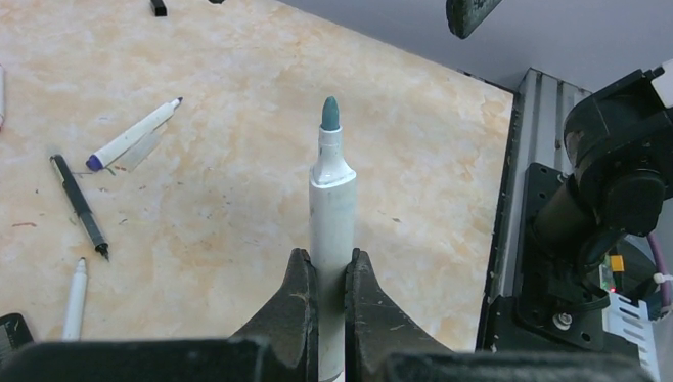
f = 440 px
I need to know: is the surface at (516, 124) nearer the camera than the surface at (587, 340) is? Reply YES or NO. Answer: NO
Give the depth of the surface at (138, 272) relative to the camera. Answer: The z-distance from the camera to the surface at (138, 272) is 29.9 cm.
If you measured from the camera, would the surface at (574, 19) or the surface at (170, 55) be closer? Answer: Comparing how far the surface at (574, 19) and the surface at (170, 55) are from the camera, the nearer is the surface at (170, 55).
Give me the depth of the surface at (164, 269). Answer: Relative to the camera, the surface at (164, 269) sits at a depth of 30.5 cm.
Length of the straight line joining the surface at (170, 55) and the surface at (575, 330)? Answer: The actual distance between the surface at (170, 55) and the surface at (575, 330) is close to 45.6 cm.
